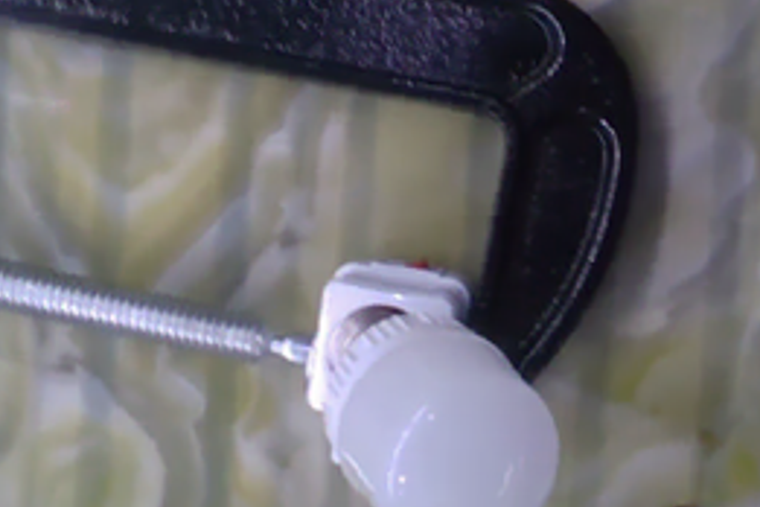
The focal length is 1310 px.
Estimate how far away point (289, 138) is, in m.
0.427
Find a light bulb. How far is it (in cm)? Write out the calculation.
Position in the image: (435, 415)
Endpoints: (366, 495), (514, 368)
Apparent span = sqrt((514 - 366)^2 + (495 - 368)^2) = 195 px
Actual span ≈ 4.6 cm
Distance from the camera = focal length * actual span / apparent span = 1310 * 4.6 / 195 = 30.9 cm
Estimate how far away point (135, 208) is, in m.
0.428
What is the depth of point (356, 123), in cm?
42.7
